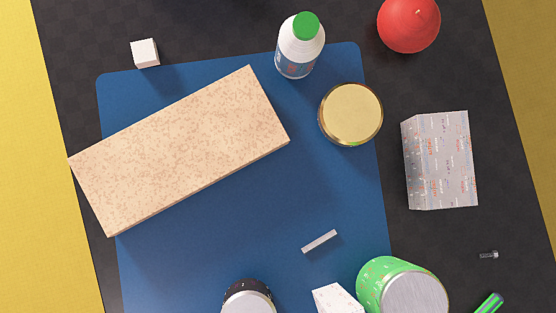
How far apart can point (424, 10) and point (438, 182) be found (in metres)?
0.220

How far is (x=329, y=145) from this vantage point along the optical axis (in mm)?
833

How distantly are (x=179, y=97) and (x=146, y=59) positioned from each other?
6.7 cm

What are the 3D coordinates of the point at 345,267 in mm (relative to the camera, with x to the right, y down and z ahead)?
(91, 149, 822)

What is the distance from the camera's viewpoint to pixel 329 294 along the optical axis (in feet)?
2.480

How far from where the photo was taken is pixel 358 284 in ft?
2.603

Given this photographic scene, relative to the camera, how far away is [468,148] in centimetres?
75.8

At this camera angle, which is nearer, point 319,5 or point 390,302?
point 390,302

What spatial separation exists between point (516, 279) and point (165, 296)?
47.6 centimetres

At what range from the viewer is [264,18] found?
0.841 meters

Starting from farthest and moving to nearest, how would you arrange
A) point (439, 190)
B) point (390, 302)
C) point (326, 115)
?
point (326, 115), point (439, 190), point (390, 302)

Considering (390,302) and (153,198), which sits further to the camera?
(153,198)

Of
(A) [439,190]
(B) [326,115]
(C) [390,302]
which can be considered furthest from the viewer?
(B) [326,115]

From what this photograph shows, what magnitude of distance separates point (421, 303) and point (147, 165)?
36.7 cm

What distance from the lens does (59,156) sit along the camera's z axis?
155.8cm

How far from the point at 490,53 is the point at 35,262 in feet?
3.965

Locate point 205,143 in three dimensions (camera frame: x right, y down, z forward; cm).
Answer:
(-9.2, -1.7, 77.3)

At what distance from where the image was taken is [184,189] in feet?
2.519

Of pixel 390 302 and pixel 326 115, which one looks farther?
pixel 326 115

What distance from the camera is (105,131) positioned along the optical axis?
0.819m

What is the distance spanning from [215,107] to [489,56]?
39.1 cm

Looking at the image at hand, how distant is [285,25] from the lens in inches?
28.05

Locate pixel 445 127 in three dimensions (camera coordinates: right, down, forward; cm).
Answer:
(20.8, -3.7, 75.8)
